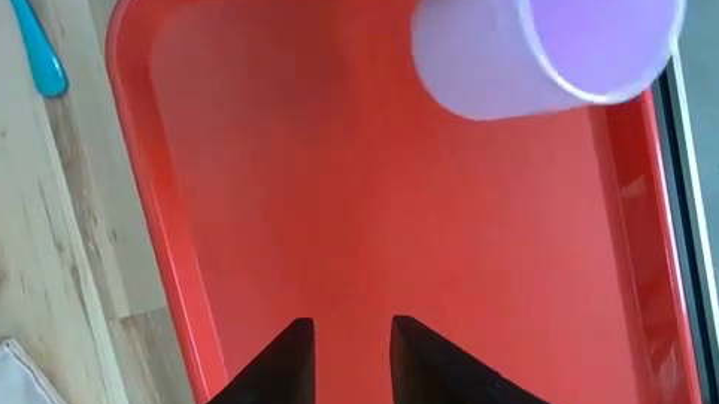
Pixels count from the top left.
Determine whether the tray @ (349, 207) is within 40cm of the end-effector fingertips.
yes

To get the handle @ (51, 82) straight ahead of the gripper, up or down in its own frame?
up

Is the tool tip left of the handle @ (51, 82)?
no

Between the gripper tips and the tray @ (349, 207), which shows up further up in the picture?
the tray @ (349, 207)

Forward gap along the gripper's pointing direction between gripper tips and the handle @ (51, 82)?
around 236mm

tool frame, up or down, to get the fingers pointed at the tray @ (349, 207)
down

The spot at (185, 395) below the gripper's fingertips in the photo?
yes

